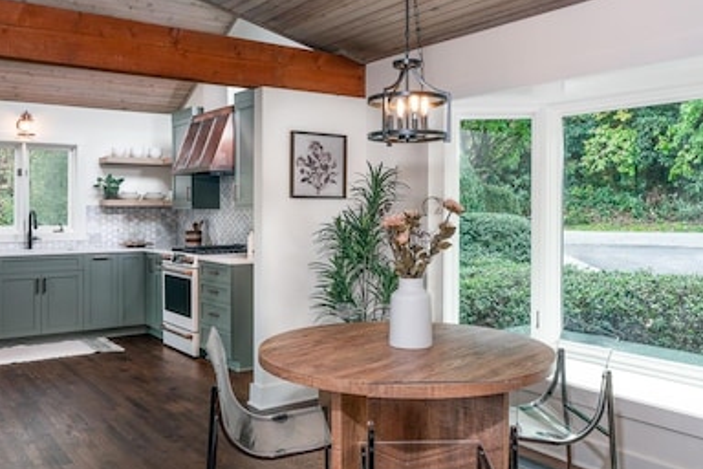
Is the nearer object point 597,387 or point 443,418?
point 443,418

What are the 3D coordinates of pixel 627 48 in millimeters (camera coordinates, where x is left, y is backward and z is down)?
(-1337, -3111, -903)

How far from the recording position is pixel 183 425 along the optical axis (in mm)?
3905

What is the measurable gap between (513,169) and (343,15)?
5.04 feet

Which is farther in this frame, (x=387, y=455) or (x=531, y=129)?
(x=531, y=129)

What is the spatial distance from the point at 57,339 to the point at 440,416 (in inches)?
198

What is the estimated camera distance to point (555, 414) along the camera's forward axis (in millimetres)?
2876

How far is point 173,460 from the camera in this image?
3.36 m

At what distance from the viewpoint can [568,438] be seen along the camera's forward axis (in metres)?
2.43

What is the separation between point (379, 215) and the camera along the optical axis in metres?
4.57

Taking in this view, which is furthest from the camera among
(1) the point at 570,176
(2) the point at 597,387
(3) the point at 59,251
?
(3) the point at 59,251

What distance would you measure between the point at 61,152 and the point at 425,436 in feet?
19.0

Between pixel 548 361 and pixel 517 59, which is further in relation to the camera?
pixel 517 59

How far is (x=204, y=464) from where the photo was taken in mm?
3319

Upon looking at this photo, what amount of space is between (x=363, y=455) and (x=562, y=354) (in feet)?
4.12

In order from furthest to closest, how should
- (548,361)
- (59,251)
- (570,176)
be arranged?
(59,251)
(570,176)
(548,361)

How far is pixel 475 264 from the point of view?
175 inches

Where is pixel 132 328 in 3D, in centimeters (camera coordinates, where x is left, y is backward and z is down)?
(236, -682, 101)

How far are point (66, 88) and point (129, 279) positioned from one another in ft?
6.84

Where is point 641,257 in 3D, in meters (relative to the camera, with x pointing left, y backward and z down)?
(-1.76, -3.91, 0.14)

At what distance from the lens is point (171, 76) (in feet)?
13.0

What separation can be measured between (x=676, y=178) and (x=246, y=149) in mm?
3046

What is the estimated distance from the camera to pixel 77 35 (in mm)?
3593
